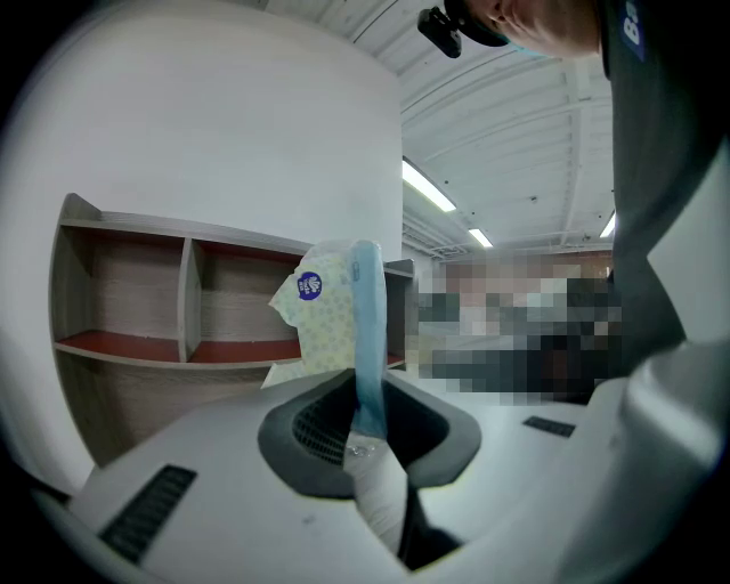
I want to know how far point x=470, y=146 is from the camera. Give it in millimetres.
1380 millimetres
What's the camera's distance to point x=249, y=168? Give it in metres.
0.341 metres
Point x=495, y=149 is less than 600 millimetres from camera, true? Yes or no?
no
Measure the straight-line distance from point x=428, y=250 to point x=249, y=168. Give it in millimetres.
4303 millimetres
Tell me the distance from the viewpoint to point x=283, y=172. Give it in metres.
0.400 metres
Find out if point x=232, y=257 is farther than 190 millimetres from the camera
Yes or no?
yes
